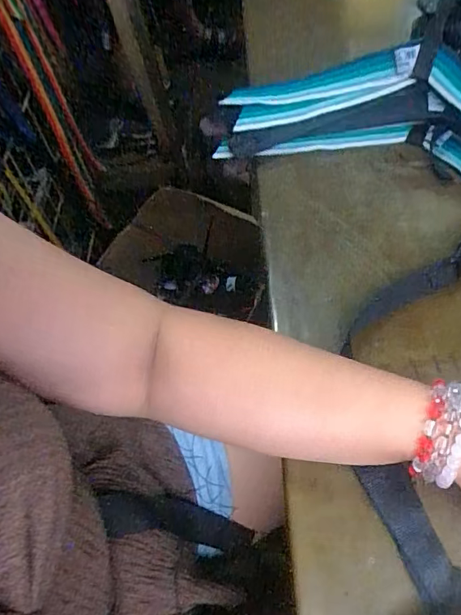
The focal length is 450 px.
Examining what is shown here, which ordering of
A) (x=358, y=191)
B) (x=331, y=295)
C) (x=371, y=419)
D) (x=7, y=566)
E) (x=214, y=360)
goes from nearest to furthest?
(x=7, y=566) < (x=371, y=419) < (x=214, y=360) < (x=331, y=295) < (x=358, y=191)

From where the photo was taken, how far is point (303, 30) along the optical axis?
779 millimetres

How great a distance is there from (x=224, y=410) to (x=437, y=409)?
0.130 meters

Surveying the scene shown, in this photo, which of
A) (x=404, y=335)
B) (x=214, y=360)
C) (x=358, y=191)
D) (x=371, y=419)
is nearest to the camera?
(x=371, y=419)

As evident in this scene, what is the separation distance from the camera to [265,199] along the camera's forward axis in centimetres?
44.0

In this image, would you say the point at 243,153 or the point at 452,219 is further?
the point at 243,153

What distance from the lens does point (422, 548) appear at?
0.855 ft

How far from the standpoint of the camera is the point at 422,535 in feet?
0.867

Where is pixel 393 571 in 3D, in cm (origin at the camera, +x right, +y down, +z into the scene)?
(10.3, 16.8, 25.9)

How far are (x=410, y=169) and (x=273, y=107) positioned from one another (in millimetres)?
146

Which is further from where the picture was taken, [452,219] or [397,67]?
[397,67]

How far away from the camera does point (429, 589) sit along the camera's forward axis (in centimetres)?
24.8

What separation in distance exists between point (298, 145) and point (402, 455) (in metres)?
0.332

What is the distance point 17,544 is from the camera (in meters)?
0.189

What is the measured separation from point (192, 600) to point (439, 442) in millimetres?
227

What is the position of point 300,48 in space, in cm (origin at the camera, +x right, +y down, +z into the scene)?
(12.4, -43.3, 82.1)

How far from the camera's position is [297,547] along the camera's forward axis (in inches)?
10.94

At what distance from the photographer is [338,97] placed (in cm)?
46.4

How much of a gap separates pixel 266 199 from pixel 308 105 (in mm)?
107

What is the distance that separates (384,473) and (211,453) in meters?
0.206

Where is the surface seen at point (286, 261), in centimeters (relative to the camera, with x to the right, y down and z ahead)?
(5.2, -4.0, 41.3)

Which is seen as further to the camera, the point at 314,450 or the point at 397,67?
the point at 397,67

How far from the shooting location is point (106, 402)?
0.291 metres
